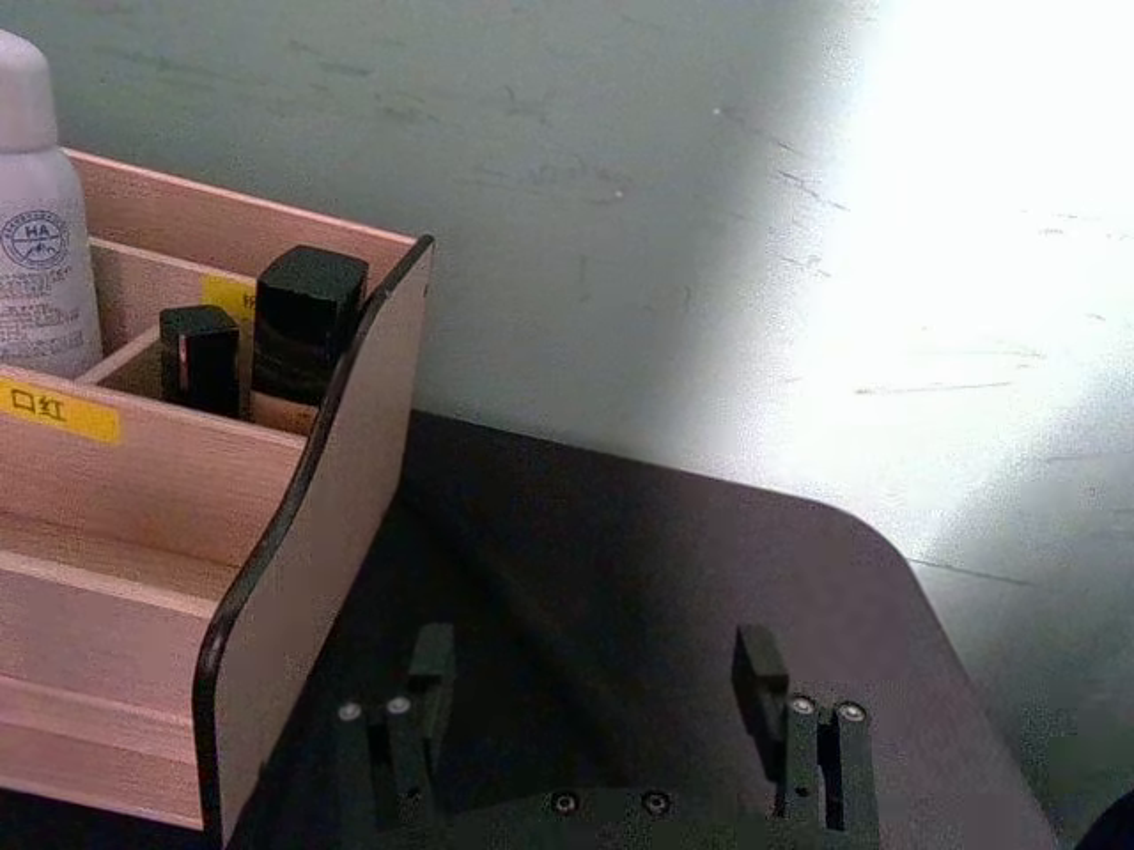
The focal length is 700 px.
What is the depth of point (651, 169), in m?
0.370
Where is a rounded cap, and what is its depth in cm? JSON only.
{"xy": [29, 128], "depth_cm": 20.1}
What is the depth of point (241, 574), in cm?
17.9
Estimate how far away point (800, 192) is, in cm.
37.4
